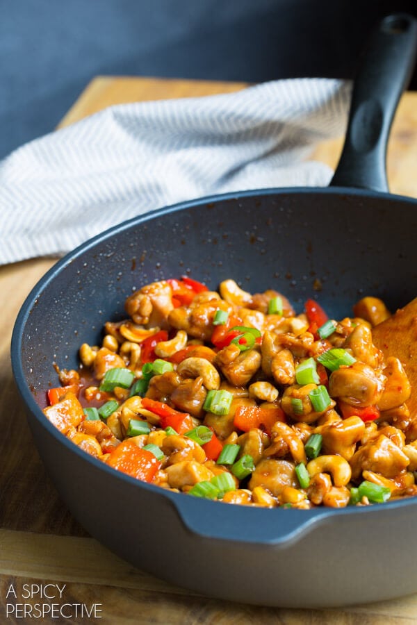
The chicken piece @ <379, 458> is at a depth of 64.4 centimetres.
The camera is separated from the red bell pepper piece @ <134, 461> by 66.1 centimetres.
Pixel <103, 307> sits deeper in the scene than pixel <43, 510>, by 12.2 centimetres.
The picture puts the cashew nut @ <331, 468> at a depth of 64.4 centimetres.
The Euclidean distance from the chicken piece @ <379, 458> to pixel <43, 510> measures 21.2 centimetres.
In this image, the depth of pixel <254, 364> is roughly 71.6 centimetres.
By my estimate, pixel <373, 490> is 62.7 centimetres from the camera.
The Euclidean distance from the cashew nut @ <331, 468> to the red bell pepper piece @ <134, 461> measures 11.6 centimetres.
